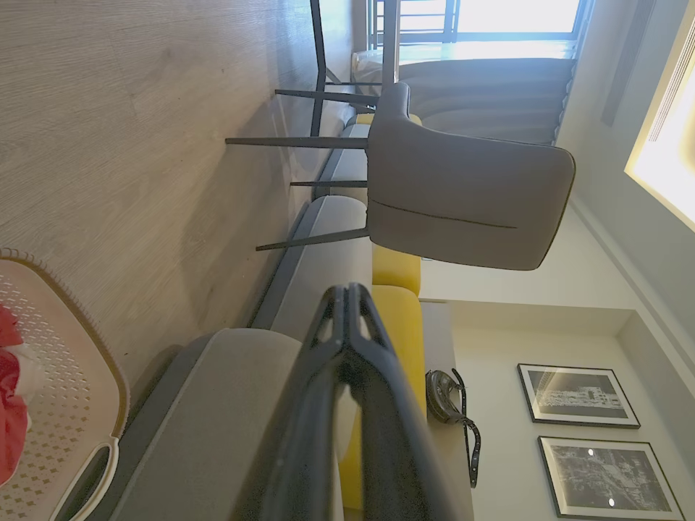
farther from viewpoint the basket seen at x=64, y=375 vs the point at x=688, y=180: the point at x=688, y=180
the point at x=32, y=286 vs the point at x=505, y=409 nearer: the point at x=32, y=286
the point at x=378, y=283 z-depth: 2.28 m
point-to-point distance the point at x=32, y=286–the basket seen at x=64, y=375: 0.15 m
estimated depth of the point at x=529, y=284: 2.82 m
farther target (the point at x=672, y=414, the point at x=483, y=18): the point at x=483, y=18
